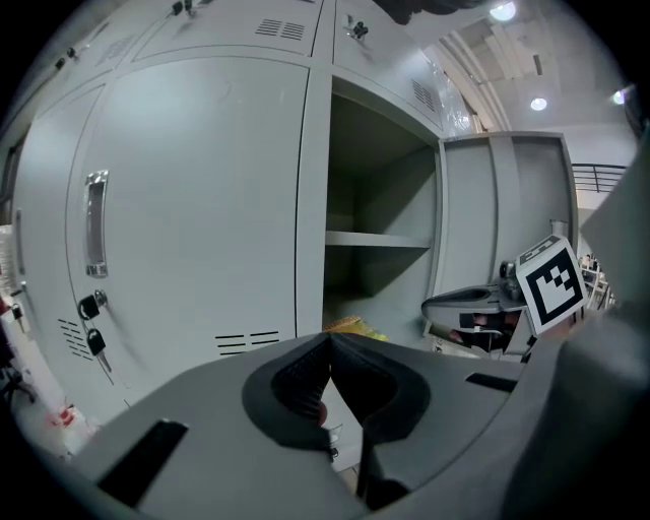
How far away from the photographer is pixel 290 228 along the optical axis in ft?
0.449

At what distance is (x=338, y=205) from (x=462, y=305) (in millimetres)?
521

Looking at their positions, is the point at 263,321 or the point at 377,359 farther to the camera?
the point at 263,321

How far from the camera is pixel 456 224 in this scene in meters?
0.236

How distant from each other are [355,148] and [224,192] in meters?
0.358

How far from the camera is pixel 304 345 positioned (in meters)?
0.084

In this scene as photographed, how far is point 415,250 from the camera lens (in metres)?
0.347

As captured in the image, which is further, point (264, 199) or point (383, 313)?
point (383, 313)

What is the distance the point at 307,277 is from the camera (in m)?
0.150

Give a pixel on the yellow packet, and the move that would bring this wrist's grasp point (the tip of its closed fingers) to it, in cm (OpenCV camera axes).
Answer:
[350, 327], offset (4.0, 8.2, 17.7)

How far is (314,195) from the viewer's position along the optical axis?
0.141 meters

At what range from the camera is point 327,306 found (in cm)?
45.9

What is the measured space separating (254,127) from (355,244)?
19.3 cm

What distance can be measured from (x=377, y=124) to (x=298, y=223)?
268mm

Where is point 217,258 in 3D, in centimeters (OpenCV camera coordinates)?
(-9.3, -0.1, 11.5)

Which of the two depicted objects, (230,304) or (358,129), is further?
(358,129)

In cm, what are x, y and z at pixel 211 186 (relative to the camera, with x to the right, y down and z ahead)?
(-9.6, -6.1, 10.4)

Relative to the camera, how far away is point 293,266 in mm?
143
